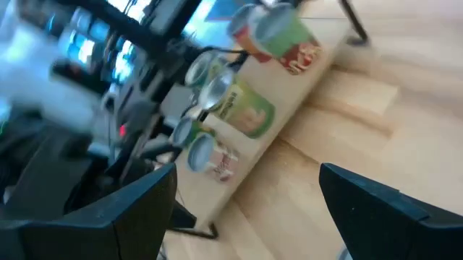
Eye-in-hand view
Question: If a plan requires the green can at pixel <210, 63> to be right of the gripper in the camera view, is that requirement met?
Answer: No

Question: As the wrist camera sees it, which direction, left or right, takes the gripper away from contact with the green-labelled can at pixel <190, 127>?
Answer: Right

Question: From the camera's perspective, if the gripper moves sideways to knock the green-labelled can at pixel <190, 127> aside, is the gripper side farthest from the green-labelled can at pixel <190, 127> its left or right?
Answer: Right

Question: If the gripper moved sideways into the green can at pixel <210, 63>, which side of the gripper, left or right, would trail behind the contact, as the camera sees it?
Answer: Right

